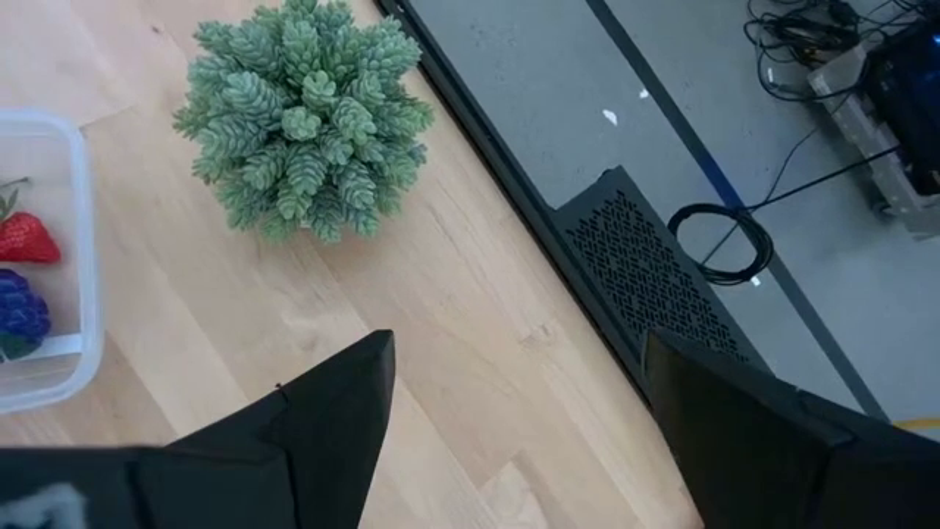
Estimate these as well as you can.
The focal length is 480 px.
left/right shift for the pale-green spiky ball seen at (x=301, y=116): Left 3.9 in
required vertical fingertip shift to the pale-green spiky ball seen at (x=301, y=116), wrist frame: Up 1.7 in
the pale-green spiky ball seen at (x=301, y=116) depth from viewpoint: 9.5 in
